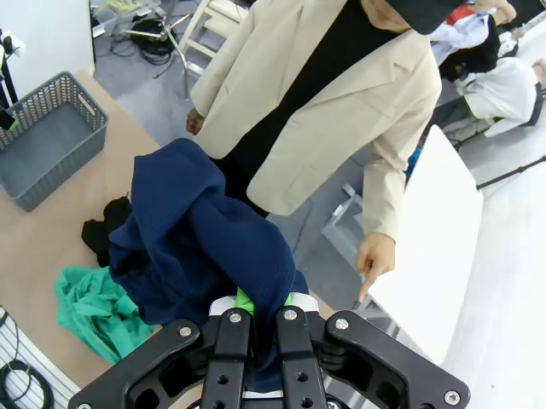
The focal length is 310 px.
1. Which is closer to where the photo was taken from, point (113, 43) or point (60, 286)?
point (60, 286)
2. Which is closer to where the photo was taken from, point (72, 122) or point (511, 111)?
point (72, 122)
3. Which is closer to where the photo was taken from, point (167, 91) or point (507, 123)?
point (167, 91)
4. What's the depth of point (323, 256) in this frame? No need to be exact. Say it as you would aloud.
two hundred two centimetres
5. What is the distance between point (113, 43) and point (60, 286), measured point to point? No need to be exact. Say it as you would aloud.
one hundred ninety-eight centimetres
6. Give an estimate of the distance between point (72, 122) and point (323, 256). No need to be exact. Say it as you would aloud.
one hundred sixty-eight centimetres
